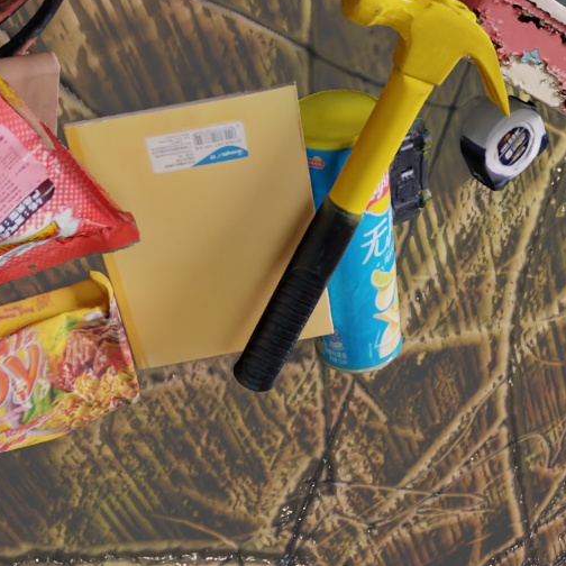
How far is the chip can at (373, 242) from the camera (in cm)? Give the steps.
Edge pixels: (340, 90), (364, 371)
Actual size across the line of sight: about 20.5 cm
Apparent size = sqrt((364 - 340)^2 + (371 - 90)^2) = 282 px
Focal length: about 1030 px
Depth = focal length * actual size / apparent size = 1030 * 20.5 / 282 = 74.9 cm
